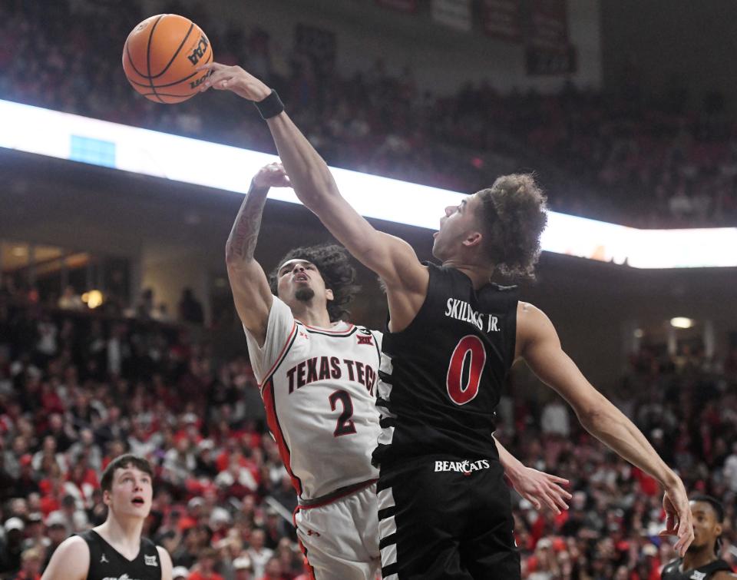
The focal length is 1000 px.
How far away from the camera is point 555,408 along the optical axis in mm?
20406

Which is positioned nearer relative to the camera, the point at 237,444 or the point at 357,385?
the point at 357,385

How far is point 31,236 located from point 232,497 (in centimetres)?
1073

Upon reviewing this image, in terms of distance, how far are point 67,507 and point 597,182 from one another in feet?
56.6

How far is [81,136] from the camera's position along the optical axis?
1559 cm

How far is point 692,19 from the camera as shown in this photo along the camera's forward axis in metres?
28.2

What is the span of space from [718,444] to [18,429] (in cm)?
1278

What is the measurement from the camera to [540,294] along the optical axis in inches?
940

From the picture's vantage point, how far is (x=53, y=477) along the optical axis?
1034 cm

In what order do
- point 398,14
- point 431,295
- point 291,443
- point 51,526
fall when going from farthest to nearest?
point 398,14, point 51,526, point 291,443, point 431,295

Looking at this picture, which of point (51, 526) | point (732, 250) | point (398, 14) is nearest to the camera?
point (51, 526)

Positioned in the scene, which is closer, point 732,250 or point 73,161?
point 73,161

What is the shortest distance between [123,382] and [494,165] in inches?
419

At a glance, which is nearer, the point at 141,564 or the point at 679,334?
the point at 141,564

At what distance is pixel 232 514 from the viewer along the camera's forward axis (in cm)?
1160

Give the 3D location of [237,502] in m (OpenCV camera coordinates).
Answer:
(-1.53, 2.48, 11.67)

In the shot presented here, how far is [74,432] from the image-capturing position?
1221cm

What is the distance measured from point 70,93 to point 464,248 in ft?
45.7

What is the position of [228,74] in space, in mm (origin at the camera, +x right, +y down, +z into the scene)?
(-485, -743, 3451)

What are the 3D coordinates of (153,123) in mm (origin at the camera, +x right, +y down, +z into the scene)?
(-3548, -2754, 16500)

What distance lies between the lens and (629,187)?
23.7 meters

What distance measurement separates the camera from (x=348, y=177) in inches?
721

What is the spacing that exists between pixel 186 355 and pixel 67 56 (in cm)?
564
